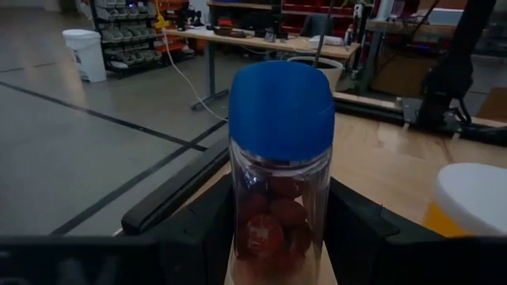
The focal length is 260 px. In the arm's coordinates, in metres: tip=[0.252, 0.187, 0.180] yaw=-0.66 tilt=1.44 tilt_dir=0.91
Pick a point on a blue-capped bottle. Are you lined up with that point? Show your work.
Blue-capped bottle: at (279, 158)
Where the gripper would land, going straight down: (278, 189)
Offset right in the picture ≈ -0.003 m
Offset up in the picture ≈ -0.020 m (as if seen from straight overhead; perspective puts the point's pixel above the landing spot)
Picture right, in the arm's axes = (cos(yaw), sin(yaw)) = (cos(-0.66), sin(-0.66)) = (0.790, -0.613)
Picture up, in the arm's axes = (-sin(yaw), cos(yaw)) = (0.613, 0.790)
Move = offset right × picture right + offset up × picture up = -0.003 × (0.790, -0.613) + (-0.020) × (0.613, 0.790) = (-0.015, -0.014) m
Goal = tip + move = (0.252, 0.187) + (-0.015, -0.014) = (0.237, 0.173) m
Length of the move = √((-0.015)² + (-0.014)²) = 0.021 m
Lined up (within 0.02 m)? 0.021 ≥ 0.02, so no
